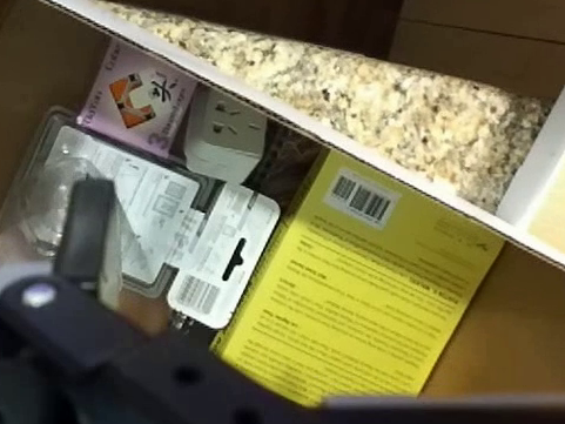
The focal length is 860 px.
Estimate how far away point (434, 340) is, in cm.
60.2
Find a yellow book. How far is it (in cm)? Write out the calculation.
Location: (379, 258)
Opposite edges: (271, 248), (443, 346)
Apparent size = sqrt((443 - 271)^2 + (346 - 248)^2) = 198 px
Real size ≈ 14.2 cm
Depth = focal length * real size / apparent size = 860 * 14.2 / 198 = 61.7 cm
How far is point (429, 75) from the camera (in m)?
0.622
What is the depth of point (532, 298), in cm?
53.8
